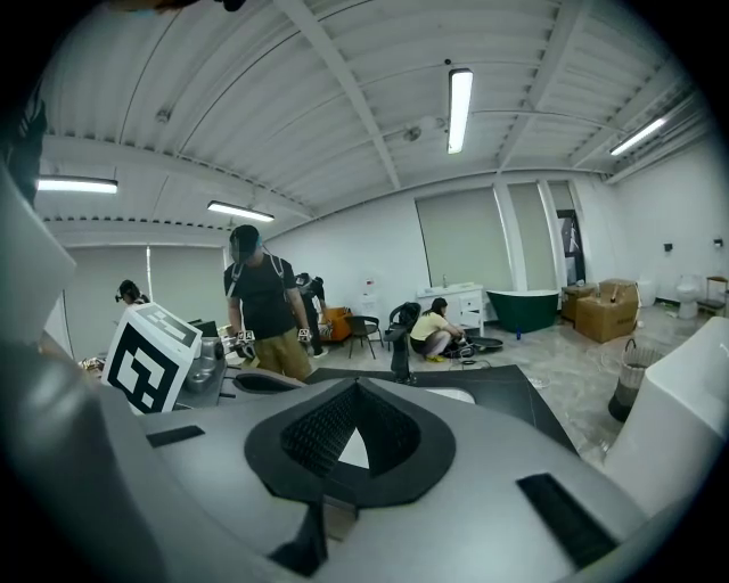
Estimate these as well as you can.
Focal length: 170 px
What's the camera's distance to pixel <480, 281>, in cm? Answer in JSON.
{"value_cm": 282}
Between pixel <207, 293> and pixel <433, 300>, how far is it, in cm? Answer in JSON.
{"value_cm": 469}
What's the camera depth reading for pixel <411, 289>, in cm? Answer in JSON.
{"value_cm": 317}
Estimate the camera's range to pixel <440, 251>. In cm, please. Answer in JSON.
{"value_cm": 301}
How far into the scene is pixel <433, 300>, counting from the camera, in cm? Answer in JSON.
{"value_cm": 255}
